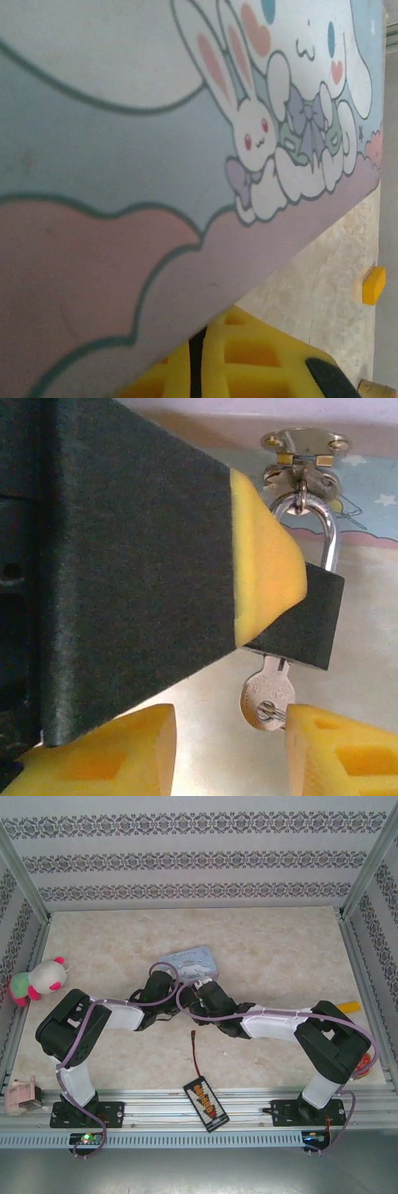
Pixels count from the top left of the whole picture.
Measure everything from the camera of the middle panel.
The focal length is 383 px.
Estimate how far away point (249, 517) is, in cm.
7.7
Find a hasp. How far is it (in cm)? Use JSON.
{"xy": [306, 448], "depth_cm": 10.0}
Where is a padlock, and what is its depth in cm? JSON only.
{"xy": [311, 624], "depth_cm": 10.6}
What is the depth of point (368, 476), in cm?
10.9
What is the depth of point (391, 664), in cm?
13.8
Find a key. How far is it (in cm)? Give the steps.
Pixel: (265, 699)
Edges: (241, 693), (294, 693)
Span in pixels = 294 - 241 = 53 px
Actual span ≈ 1.5 cm
Distance from the camera = focal length · actual span / span in pixels = 383 · 1.5 / 53 = 10.8 cm
